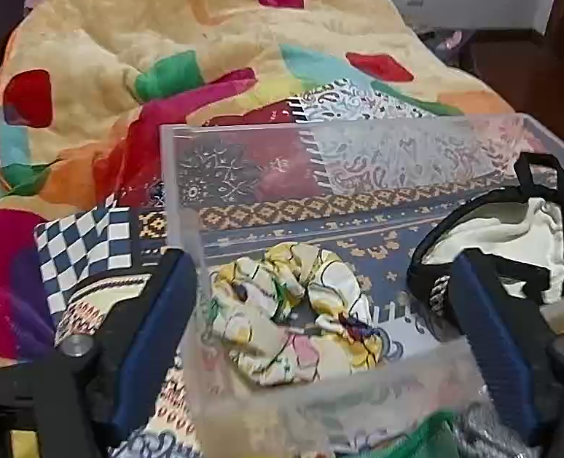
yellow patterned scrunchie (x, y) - column 288, row 312
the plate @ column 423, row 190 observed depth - not in the image
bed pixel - column 208, row 12
